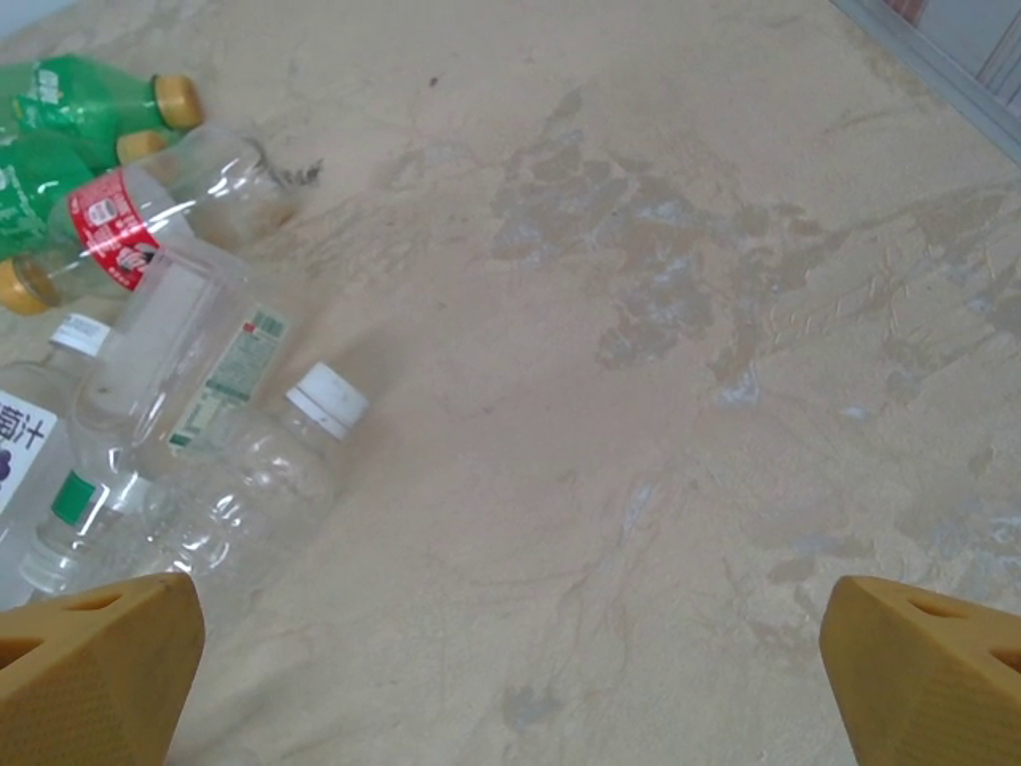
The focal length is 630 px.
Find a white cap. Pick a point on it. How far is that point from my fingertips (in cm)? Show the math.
Where the fingertips would meet: at (511, 605), depth ≈ 9.4 cm
White cap: at (324, 394), depth ≈ 26.3 cm
Forward = object depth - fingertip depth = 26.3 - 9.4 = 16.9 cm
Right of the fingertips ≈ -7.7 cm
Down from the fingertips ≈ -2.7 cm
Straight-line distance = √(forward² + right² + down²) = √(16.9² + (-7.7)² + (-2.7)²) = 18.8 cm
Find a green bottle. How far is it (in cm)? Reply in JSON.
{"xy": [75, 96], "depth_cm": 36.5}
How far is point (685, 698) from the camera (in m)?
0.239
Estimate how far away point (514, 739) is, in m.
0.244
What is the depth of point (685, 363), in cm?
28.9
